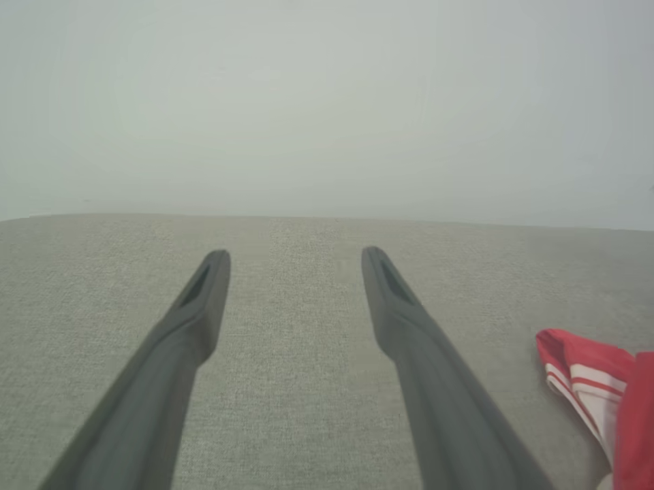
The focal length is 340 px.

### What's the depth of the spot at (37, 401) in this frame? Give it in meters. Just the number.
0.190

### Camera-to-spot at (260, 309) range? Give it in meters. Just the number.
0.273

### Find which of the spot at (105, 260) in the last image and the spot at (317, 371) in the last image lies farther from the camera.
spot at (105, 260) in the last image

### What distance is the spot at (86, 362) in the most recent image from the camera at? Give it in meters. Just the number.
0.217

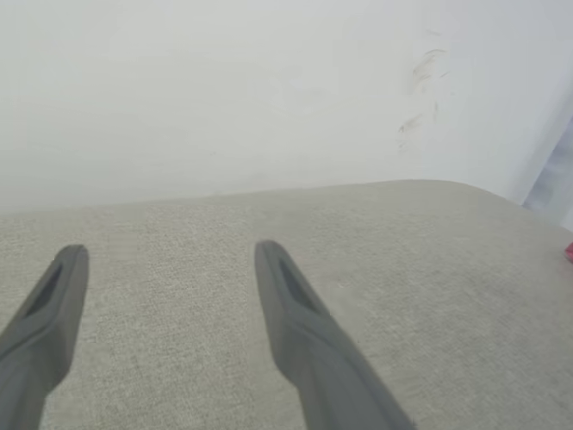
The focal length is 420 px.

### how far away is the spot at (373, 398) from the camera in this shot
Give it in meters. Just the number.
0.069

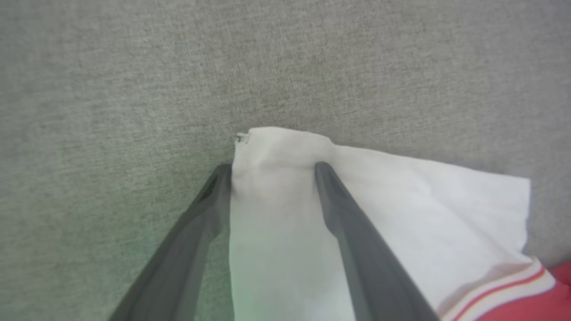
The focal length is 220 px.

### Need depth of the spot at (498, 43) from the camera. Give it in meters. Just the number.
0.095

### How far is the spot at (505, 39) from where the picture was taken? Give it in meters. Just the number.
0.095

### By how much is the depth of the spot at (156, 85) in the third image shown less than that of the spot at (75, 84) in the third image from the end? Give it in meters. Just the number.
0.386

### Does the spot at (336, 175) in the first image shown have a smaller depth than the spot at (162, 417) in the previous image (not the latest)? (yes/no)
No.

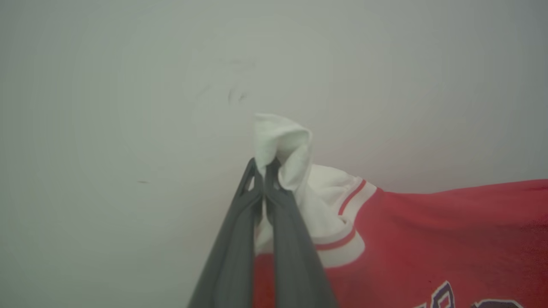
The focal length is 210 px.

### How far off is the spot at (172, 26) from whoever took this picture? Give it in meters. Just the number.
0.214

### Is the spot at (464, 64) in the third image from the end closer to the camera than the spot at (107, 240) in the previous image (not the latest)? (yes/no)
No.

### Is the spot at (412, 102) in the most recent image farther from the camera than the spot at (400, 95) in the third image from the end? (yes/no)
No.

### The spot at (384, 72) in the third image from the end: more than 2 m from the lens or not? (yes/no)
No.

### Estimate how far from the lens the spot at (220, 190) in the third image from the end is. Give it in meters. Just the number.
0.635

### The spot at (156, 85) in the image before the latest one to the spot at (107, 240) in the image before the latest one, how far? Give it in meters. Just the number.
0.066

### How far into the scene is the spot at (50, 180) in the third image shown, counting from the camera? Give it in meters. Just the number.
0.081

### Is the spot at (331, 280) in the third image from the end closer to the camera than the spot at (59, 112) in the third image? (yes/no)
No.

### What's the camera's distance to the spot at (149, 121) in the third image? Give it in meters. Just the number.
0.086

